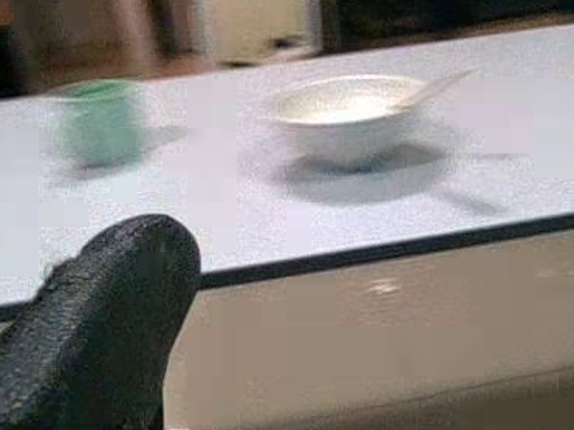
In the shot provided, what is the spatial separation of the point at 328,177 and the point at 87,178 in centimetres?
24.2

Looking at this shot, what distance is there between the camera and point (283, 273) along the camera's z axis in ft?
1.433

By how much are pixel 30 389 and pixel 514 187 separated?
0.470m

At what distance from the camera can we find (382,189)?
0.512 m

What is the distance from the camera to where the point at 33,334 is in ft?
0.217

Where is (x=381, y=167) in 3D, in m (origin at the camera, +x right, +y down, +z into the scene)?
(0.083, -0.041, 0.552)

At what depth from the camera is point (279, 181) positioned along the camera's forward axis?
0.555 metres

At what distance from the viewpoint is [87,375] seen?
0.068 m

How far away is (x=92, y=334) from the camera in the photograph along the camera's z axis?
70 mm

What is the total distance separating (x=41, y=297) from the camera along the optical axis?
7.7 cm

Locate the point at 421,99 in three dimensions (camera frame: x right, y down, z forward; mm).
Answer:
(120, -102, 556)

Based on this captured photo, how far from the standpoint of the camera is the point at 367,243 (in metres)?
0.436

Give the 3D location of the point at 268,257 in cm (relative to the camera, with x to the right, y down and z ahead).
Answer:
(-1.2, 3.0, 44.0)

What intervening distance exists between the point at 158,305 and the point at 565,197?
0.432 meters

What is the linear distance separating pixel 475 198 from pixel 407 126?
0.321 ft

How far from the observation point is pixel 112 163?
2.142ft
